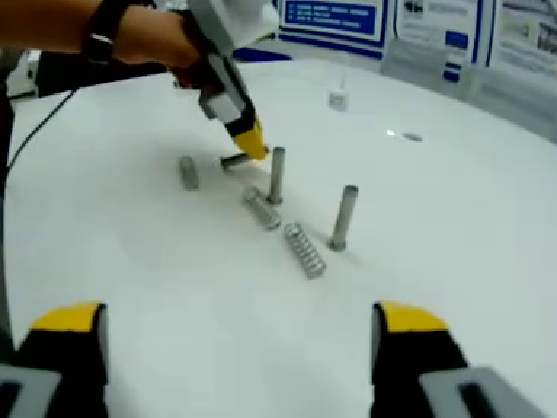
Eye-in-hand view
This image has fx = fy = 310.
point [207, 259] camera range	23.2 cm
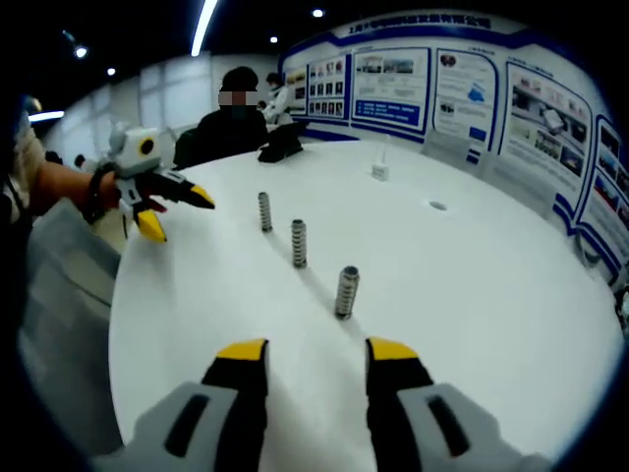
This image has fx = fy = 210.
point [267, 230] camera range	29.3 cm
